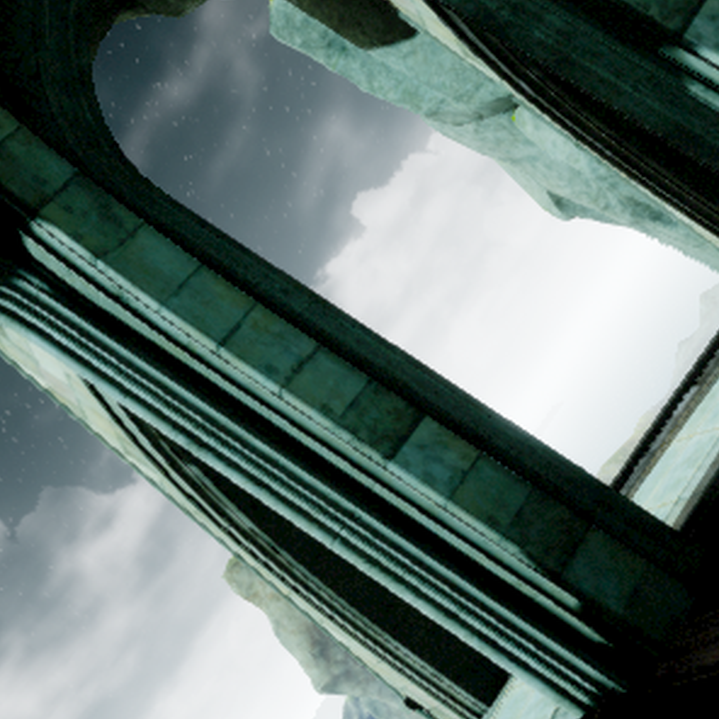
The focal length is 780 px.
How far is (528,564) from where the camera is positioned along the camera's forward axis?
438cm

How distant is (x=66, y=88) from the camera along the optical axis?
580 cm

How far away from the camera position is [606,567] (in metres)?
4.34

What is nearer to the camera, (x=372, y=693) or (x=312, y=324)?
(x=312, y=324)

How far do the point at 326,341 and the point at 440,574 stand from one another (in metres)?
1.66

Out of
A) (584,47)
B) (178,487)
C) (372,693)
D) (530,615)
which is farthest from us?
(372,693)

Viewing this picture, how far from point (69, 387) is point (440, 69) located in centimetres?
514

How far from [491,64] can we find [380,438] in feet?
15.1

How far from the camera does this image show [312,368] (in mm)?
4805

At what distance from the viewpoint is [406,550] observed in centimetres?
467

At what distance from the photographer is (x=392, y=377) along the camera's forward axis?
498 centimetres

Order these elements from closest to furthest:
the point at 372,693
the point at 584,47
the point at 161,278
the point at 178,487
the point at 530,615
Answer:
1. the point at 530,615
2. the point at 161,278
3. the point at 584,47
4. the point at 178,487
5. the point at 372,693

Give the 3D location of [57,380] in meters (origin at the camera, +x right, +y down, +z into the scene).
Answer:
(-2.75, 0.24, 7.28)

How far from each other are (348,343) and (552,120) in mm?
4336

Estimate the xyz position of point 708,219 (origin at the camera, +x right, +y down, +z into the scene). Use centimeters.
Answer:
(363, -139, 831)

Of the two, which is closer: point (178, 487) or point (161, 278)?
point (161, 278)

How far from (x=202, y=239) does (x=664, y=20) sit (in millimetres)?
3178

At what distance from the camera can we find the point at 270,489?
15.9 feet

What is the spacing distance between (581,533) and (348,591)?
3.63 meters

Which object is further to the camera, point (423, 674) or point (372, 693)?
point (372, 693)

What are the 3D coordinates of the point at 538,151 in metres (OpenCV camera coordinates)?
(2.39, -2.65, 10.84)

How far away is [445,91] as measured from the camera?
9078 millimetres

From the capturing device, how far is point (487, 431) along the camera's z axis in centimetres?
496
